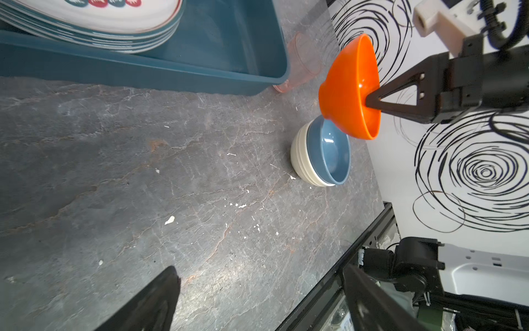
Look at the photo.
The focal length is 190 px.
how much left or right till im lined up with the orange bowl at (351, 80)
Answer:
Right: 104 mm
The gripper should point straight at the top plate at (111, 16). How far must it move in each in-plane direction?
Answer:
Left: 145 mm / up: 131 mm
The blue bowl at (328, 141), left or right of the fingertips, and how much?
Answer:
Right: 130 mm
Say the move that gets the fingers lined up with the dark teal plastic bin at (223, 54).
Answer:
Left: 60 mm / up: 108 mm
For this image, determine the depth of the blue bowl at (328, 141).
Answer:
Roughly 358 mm
Which one, up or down in the camera frame, makes the tool point straight at the orange bowl at (351, 80)?
Answer:
Up
